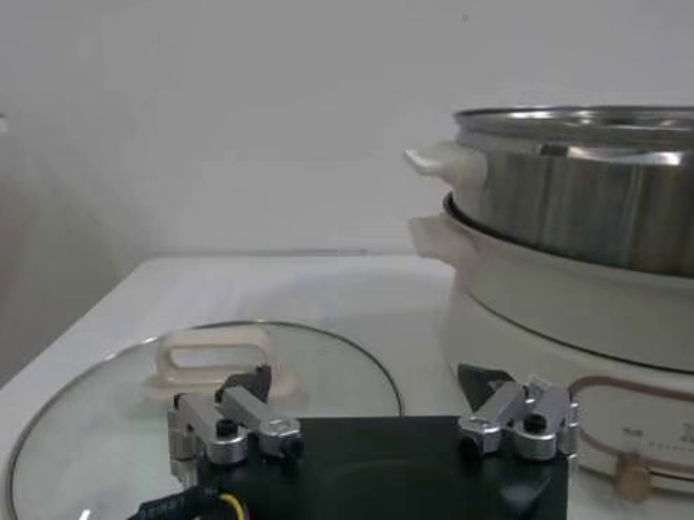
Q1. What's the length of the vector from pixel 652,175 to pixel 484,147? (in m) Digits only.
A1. 0.102

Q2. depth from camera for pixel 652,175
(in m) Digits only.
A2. 0.228

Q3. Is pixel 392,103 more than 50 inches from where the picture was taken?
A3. no

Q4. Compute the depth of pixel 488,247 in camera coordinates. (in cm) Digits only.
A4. 30.9

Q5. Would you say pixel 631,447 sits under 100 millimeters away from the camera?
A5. no

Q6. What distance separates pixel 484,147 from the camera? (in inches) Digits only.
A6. 11.9

